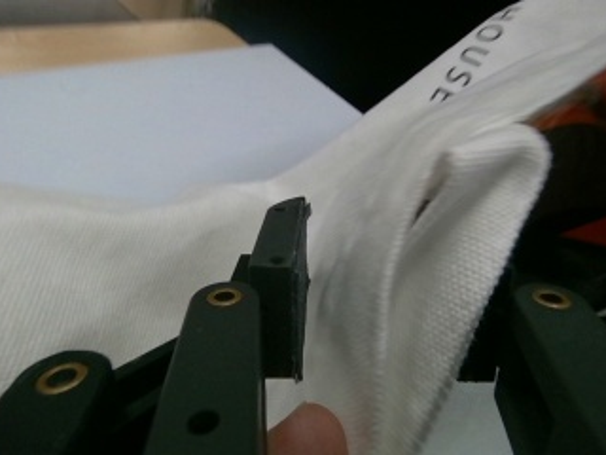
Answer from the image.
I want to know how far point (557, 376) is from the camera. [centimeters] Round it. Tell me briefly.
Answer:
From the lens, point (557, 376) is about 5 centimeters away.
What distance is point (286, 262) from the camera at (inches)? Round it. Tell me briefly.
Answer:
From the viewpoint of this photo, point (286, 262) is 3 inches away.
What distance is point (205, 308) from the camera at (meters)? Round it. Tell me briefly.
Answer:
Point (205, 308) is at a depth of 0.07 meters.
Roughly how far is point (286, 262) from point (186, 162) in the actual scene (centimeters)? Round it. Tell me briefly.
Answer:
The segment joining point (286, 262) and point (186, 162) has a length of 21 centimeters.
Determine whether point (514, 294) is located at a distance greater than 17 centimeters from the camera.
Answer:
no
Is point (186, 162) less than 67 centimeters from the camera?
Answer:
yes
